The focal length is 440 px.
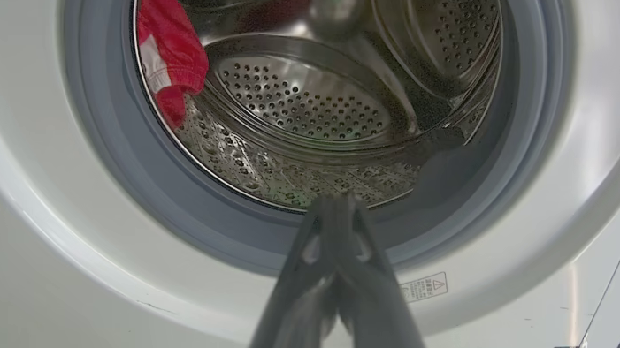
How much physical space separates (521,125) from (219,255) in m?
0.269

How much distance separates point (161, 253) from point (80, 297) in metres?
0.090

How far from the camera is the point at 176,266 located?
408 mm

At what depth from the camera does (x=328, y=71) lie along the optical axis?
689 mm

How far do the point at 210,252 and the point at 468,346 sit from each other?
25.4 centimetres

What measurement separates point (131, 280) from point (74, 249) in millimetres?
55

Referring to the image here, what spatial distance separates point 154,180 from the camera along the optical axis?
362mm

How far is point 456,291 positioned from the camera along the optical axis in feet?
1.268

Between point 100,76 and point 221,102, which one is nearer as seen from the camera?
point 100,76

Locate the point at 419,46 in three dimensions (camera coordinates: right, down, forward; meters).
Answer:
(0.163, -0.190, 0.642)

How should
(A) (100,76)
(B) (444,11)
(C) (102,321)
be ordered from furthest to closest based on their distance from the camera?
(B) (444,11) > (C) (102,321) > (A) (100,76)

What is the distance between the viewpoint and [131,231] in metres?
0.393

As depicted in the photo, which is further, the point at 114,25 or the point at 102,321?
the point at 102,321

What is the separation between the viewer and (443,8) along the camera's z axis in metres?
0.608

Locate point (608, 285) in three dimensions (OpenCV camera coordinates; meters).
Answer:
(0.252, 0.095, 0.346)

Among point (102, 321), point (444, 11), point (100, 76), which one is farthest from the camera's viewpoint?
point (444, 11)

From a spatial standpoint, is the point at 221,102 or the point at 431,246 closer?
the point at 431,246

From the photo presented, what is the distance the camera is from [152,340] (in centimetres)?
43.8

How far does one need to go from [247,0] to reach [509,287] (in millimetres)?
522

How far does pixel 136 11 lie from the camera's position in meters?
0.386

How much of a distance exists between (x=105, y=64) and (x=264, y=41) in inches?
15.15

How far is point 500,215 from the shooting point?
0.341 meters

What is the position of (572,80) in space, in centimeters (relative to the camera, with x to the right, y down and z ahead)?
(17.6, -6.3, 28.0)
